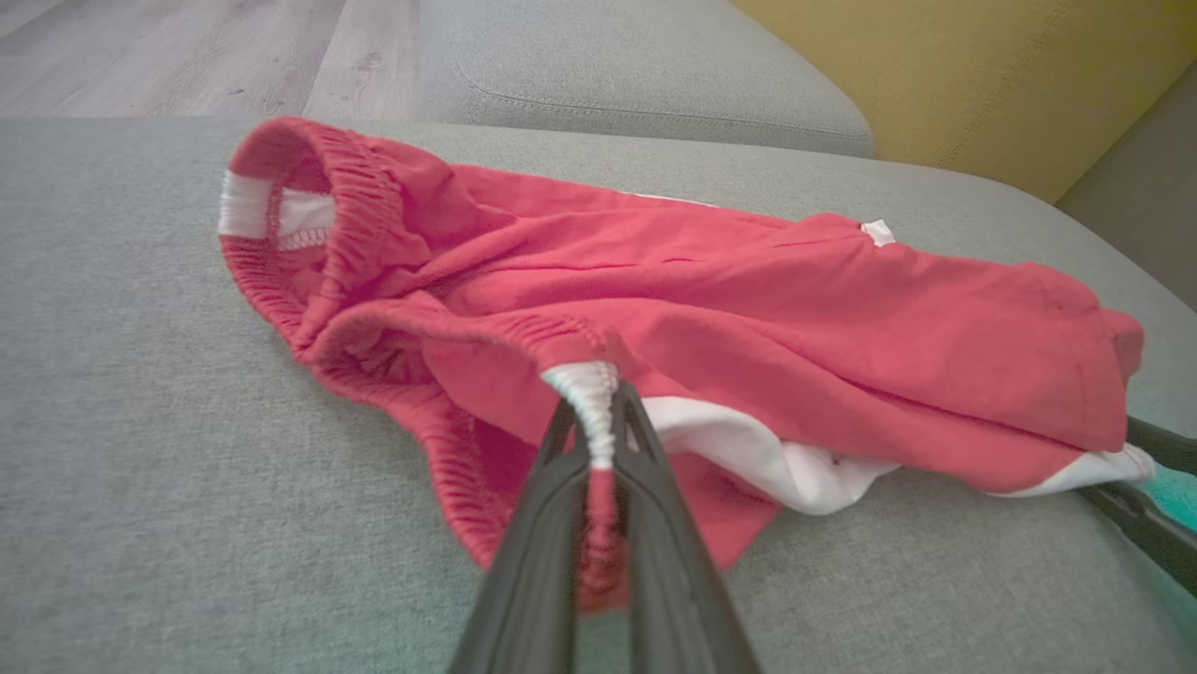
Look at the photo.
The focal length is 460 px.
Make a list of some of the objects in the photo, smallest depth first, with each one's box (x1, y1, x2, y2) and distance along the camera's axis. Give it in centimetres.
gray sofa: [0, 0, 1197, 674], 11.6 cm
yellow cushion: [733, 0, 1197, 201], 49.8 cm

